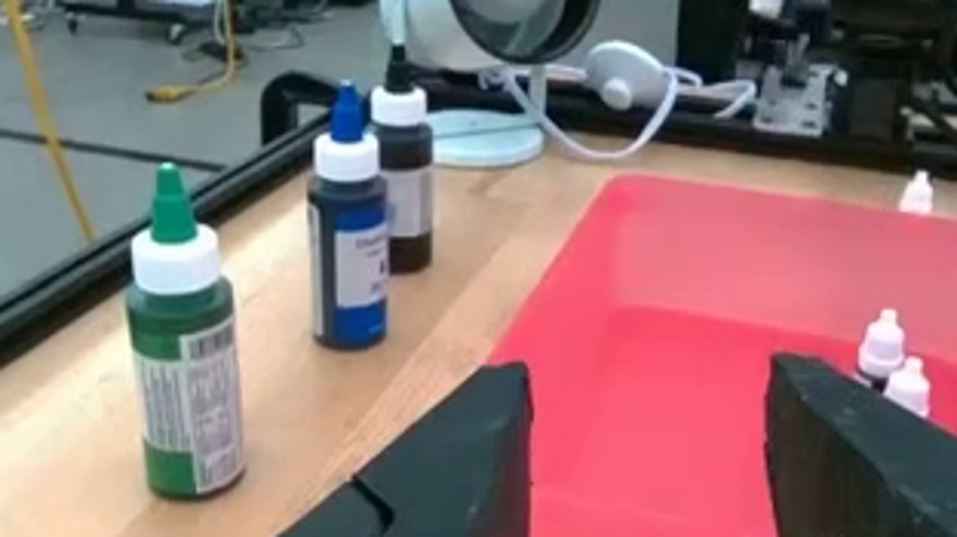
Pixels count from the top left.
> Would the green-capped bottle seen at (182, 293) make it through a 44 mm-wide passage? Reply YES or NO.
YES
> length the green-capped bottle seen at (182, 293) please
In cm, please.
around 11.6 cm
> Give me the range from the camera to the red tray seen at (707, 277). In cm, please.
It's 47.0 cm away.
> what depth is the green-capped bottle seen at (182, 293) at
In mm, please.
I'd say 319 mm.
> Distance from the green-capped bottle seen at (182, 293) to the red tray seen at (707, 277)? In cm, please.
The distance is about 24.5 cm.
